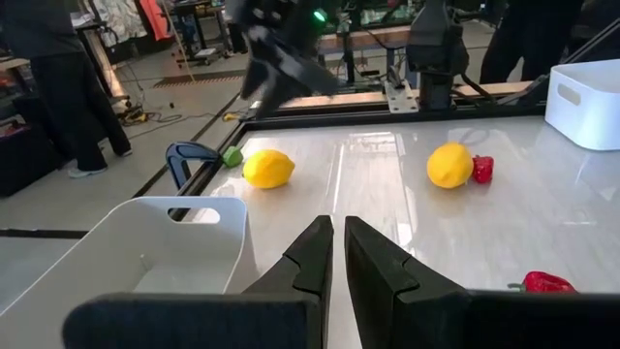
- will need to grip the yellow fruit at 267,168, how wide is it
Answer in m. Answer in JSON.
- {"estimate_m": 0.060}
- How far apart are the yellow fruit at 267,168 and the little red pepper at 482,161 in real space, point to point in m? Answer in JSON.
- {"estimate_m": 0.272}
